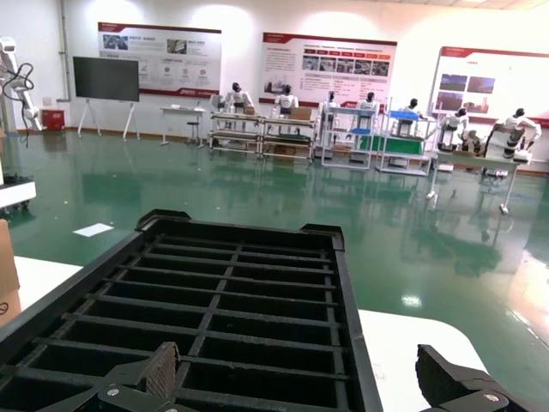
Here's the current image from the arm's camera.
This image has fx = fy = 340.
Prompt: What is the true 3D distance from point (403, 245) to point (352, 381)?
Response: 2.9m

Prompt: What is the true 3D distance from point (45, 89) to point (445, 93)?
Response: 7.8m

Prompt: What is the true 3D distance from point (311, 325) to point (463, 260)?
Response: 2.9m

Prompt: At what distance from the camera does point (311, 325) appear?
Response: 0.4m

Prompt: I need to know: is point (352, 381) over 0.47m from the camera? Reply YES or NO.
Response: NO

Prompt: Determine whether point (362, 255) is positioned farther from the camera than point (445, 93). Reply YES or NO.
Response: NO

